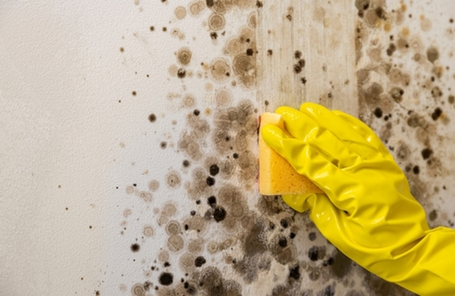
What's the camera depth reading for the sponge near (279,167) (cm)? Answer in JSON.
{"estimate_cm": 50.9}
